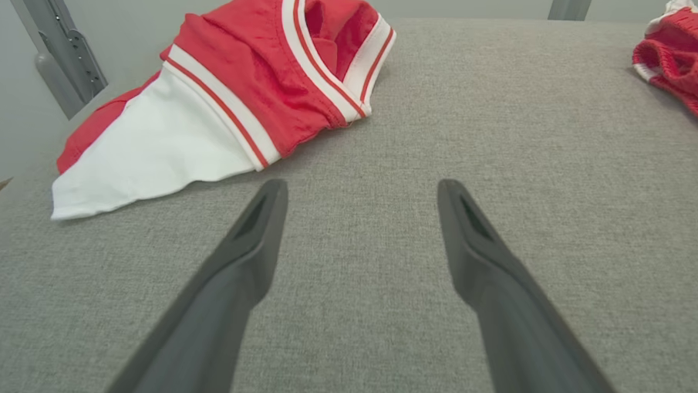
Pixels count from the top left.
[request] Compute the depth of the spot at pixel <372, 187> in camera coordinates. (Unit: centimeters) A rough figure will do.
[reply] 23 centimeters
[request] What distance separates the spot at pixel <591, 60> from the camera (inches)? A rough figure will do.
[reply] 13 inches
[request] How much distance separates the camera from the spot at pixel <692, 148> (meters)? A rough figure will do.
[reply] 0.24 meters
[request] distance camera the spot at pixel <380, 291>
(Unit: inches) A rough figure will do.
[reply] 7 inches
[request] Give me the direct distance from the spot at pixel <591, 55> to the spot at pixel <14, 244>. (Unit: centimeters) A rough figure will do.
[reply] 46 centimeters
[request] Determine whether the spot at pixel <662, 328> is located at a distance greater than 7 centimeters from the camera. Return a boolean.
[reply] true
